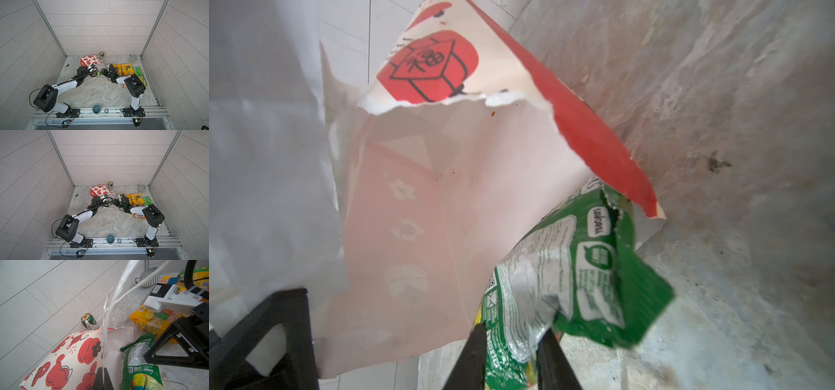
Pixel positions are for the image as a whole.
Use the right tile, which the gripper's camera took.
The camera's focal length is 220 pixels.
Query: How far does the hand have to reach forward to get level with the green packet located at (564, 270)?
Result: 0.7 cm.
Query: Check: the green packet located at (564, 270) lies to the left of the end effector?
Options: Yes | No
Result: No
